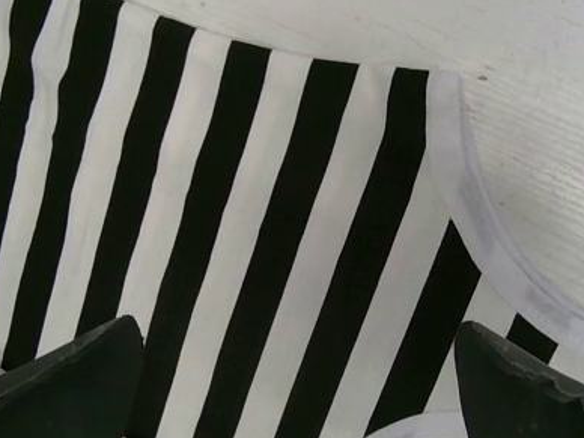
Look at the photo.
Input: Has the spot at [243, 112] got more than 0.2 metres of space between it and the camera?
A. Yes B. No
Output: A
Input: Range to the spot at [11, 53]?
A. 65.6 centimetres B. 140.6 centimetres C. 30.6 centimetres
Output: C
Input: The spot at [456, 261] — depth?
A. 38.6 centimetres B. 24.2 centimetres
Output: B
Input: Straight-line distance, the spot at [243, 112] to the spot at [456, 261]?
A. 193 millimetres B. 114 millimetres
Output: B
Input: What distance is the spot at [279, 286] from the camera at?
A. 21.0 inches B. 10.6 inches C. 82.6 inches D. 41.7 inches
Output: B
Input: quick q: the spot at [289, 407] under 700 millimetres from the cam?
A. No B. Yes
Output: B
